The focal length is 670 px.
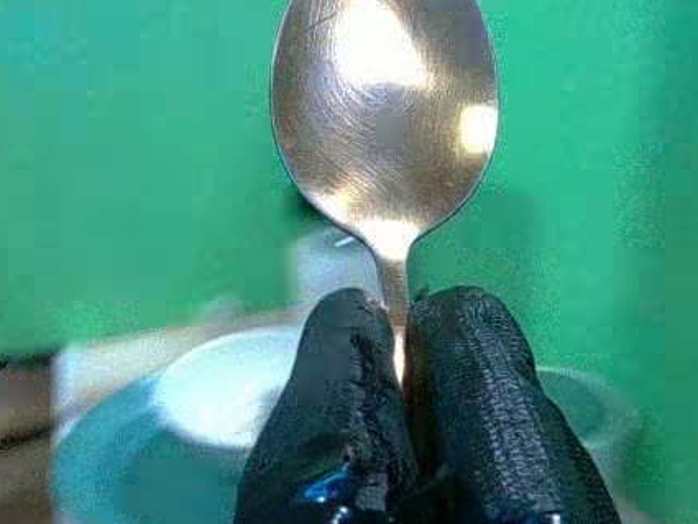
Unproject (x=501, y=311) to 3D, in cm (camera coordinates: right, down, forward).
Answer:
(2.0, 0.7, 8.8)

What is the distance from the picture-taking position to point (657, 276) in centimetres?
33.2

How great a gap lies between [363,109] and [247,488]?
72mm

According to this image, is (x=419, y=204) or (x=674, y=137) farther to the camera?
(x=674, y=137)

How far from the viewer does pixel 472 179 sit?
0.116 metres

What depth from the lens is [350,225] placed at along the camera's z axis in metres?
0.115

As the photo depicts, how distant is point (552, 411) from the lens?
0.224 ft

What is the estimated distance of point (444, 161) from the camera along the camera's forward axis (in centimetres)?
11.6

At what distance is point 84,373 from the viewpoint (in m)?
0.657

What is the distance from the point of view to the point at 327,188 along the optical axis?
116 millimetres

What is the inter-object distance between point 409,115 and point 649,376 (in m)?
0.288

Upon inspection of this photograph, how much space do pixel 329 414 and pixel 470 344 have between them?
21 millimetres

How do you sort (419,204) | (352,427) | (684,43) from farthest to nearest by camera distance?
(684,43)
(419,204)
(352,427)

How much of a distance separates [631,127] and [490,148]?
25.0 centimetres

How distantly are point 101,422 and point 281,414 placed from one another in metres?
0.474

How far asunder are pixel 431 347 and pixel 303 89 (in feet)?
0.182

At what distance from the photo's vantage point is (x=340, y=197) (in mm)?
116

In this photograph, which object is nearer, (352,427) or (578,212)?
(352,427)

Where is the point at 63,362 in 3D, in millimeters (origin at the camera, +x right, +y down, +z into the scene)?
(-294, 104, 688)

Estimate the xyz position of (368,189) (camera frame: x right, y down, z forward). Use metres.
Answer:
(0.004, -0.012, 0.116)

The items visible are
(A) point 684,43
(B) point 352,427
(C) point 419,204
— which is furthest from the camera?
(A) point 684,43

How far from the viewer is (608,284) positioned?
0.364 meters

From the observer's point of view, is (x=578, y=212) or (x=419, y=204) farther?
(x=578, y=212)
